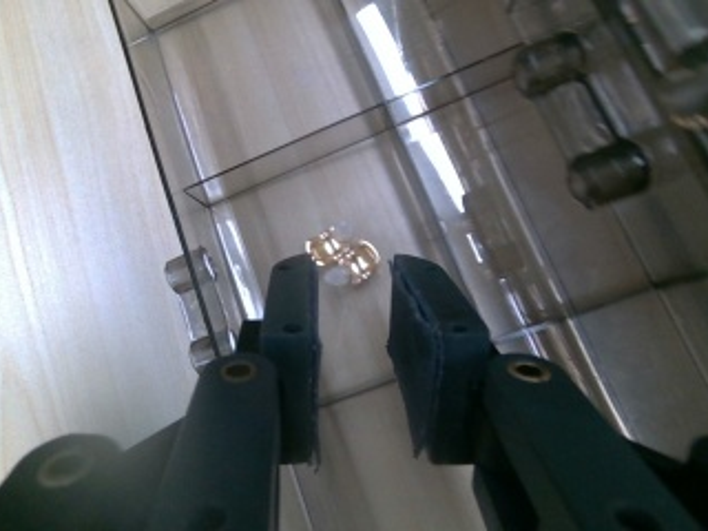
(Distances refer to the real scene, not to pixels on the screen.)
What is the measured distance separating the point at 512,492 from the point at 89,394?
0.452ft

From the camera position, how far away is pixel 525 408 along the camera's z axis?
6.4 centimetres

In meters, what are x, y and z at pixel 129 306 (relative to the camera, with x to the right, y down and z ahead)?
(-0.074, 0.014, 0.153)

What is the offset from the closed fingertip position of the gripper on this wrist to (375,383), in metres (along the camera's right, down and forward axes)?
(0.007, 0.028, 0.029)

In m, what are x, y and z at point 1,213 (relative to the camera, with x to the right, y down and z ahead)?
(-0.129, -0.019, 0.164)

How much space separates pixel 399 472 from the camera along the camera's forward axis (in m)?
0.137

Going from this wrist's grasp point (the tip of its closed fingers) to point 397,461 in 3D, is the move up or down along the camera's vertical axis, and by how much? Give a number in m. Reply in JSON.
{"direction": "down", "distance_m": 0.049}

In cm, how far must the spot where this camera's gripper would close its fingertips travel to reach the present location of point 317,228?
4.4

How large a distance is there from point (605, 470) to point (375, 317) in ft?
0.307

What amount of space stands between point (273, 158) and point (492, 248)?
0.245ft

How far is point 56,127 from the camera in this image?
0.168 m

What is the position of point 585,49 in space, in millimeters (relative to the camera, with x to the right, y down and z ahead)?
(44, -42, 96)

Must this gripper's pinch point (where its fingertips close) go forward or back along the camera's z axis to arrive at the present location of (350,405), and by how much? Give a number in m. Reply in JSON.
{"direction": "forward", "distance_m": 0.029}

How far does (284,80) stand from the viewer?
0.529ft

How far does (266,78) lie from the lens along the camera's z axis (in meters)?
0.162

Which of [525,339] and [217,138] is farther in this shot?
[217,138]

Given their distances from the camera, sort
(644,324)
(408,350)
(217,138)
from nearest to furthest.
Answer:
1. (408,350)
2. (644,324)
3. (217,138)

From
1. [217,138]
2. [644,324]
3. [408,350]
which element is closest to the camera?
[408,350]

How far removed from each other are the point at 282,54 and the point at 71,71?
0.082 metres

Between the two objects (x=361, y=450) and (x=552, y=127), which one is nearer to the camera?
(x=552, y=127)

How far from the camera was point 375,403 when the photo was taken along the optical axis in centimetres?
14.1

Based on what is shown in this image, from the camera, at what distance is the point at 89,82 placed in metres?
0.170

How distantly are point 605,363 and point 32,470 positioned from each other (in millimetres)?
136

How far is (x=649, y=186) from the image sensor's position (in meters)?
0.093

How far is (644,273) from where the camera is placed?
0.140 metres

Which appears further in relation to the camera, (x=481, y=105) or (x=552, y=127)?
(x=481, y=105)

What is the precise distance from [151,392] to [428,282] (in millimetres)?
103
